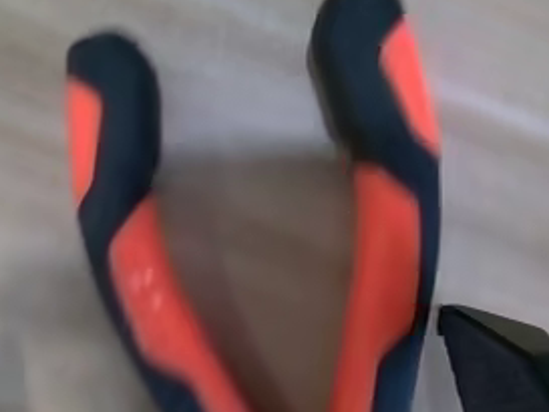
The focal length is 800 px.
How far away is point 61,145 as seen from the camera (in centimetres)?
15.1

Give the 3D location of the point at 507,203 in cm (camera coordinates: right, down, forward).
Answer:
(4.3, 0.0, 15.4)

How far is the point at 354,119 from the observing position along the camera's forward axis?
0.140 metres

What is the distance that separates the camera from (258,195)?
0.153m

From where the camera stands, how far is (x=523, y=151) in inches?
6.09

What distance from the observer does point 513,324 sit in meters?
0.118

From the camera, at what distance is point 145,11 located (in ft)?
0.503

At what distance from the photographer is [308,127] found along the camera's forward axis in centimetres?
15.4

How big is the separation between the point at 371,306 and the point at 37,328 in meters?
0.064

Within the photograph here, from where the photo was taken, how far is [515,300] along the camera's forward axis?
154 mm

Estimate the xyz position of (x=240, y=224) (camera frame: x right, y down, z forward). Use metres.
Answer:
(-0.007, 0.004, 0.153)

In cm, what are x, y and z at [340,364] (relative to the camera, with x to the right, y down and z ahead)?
(1.1, 2.7, 13.5)

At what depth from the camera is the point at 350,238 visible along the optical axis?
0.503 ft

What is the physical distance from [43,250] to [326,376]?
2.36 inches

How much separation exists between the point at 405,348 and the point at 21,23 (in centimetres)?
9.3

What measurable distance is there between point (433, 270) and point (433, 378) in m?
0.028

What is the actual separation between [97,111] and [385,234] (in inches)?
2.07

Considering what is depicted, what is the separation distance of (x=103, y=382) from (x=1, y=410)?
2.1 cm
